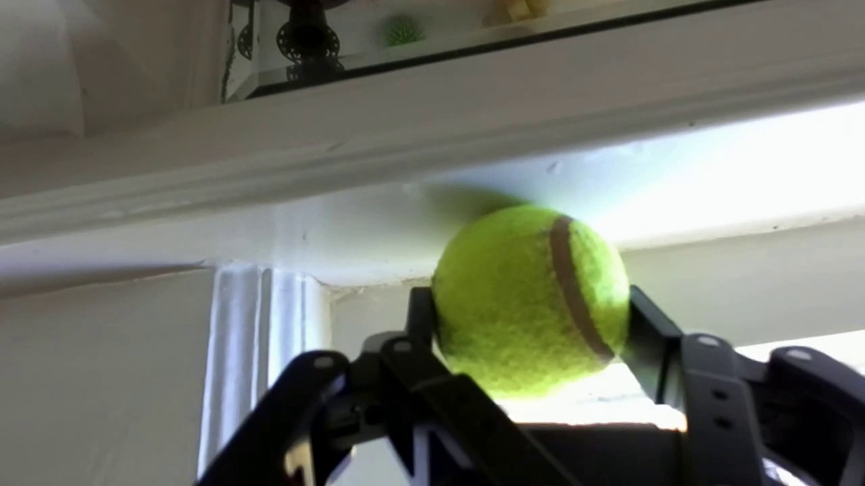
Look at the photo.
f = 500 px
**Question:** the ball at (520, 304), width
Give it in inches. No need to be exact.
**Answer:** 2 in

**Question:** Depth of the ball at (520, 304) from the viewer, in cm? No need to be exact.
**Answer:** 14 cm

